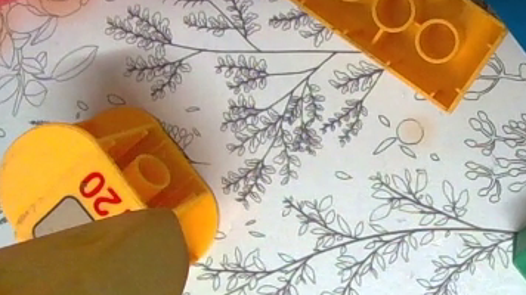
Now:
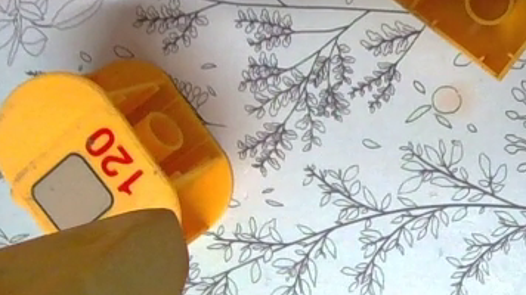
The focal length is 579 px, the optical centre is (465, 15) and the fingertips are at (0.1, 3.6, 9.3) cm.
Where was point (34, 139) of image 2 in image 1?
[33, 184]
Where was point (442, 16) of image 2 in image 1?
[395, 57]
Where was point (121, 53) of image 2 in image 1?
[114, 101]
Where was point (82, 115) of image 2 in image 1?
[75, 161]
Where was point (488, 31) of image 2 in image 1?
[438, 69]
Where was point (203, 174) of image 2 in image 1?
[189, 210]
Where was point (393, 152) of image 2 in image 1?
[363, 182]
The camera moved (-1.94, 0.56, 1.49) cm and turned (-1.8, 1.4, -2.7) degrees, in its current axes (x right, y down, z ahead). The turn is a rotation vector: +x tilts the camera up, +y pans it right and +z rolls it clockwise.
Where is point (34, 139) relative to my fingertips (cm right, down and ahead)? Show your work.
In image 1: (33, 184)
Lens distortion: small
Corrected for the turn = (33, 184) rotated by (1.8, -1.4, 2.7) degrees = (7, 146)
Parallax in x = 7 - 34 = -27 px
Pixels from centre = 7 - 465 = -458 px
Depth = (focal length * move right - pixels from centre * move ahead) / parallax = (579 * (-1.94) - (-458) * 1.49) / (-27) = (-1123.26 - (-682.42)) / (-27) = -440.84 / (-27) = 16.3 cm
Right of the camera = (x - centre x) * depth / focal length = (34 - 465) * 16.3 / 579 = -12.1 cm
Down from the camera = (y - centre y) * depth / focal length = (139 - 15) * 16.3 / 579 = 3.5 cm
Offset = (right, down, depth) - fingertips = (-12.1, 3.5, 16.3) - (0.1, 3.6, 9.3) = (-12.2, -0.1, 7.0) cm
Between the fingers? no
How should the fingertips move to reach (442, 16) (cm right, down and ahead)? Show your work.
In image 1: (395, 57)
Lens distortion: small
Corrected for the turn = (395, 57) rotated by (1.8, -1.4, 2.7) degrees = (379, 35)
Parallax in x = 379 - 442 = -63 px
Pixels from centre = 379 - 465 = -86 px
Depth = (focal length * move right - pixels from centre * move ahead) / parallax = (579 * (-1.94) - (-86) * 1.49) / (-63) = (-1123.26 - (-128.14)) / (-63) = -995.12 / (-63) = 15.8 cm
Right of the camera = (x - centre x) * depth / focal length = (442 - 465) * 15.8 / 579 = -0.6 cm
Down from the camera = (y - centre y) * depth / focal length = (16 - 15) * 15.8 / 579 = 0.0 cm
Offset = (right, down, depth) - fingertips = (-0.6, 0.0, 15.8) - (0.1, 3.6, 9.3) = (-0.7, -3.6, 6.5) cm
Between the fingers? no
